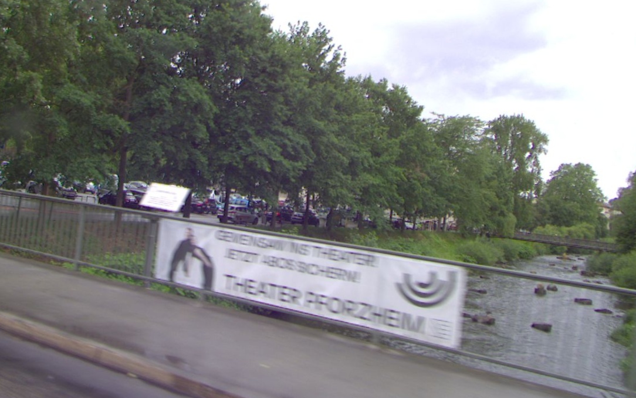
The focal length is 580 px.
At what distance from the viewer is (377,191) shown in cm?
5148

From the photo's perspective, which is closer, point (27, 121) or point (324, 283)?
point (324, 283)

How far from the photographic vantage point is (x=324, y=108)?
38.1 metres

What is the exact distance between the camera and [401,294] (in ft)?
20.5

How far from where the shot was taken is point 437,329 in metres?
6.08

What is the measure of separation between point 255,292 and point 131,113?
2049 cm

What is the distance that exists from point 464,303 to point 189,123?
21884mm

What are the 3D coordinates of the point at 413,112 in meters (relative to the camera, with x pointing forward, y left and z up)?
(61.25, -9.76, 8.58)

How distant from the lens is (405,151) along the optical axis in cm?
5752

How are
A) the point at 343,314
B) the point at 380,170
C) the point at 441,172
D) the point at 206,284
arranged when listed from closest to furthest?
the point at 343,314 → the point at 206,284 → the point at 380,170 → the point at 441,172

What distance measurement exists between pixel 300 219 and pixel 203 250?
4962cm

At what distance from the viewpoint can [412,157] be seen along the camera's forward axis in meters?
59.3

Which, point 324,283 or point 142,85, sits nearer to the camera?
point 324,283

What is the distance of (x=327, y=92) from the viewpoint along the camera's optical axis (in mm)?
37677

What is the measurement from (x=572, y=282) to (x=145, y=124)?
23.4 m

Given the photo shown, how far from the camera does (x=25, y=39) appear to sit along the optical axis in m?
23.4

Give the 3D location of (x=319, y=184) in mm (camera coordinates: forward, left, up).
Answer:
(41733, -42, 961)

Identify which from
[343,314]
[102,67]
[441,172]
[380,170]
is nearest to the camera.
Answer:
[343,314]

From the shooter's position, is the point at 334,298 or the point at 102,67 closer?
the point at 334,298

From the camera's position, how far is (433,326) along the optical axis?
6111 millimetres

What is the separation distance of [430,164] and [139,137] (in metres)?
52.4

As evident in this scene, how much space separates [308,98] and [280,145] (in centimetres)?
408

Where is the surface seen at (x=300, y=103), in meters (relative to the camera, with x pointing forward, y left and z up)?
(34.39, 1.10, 5.44)
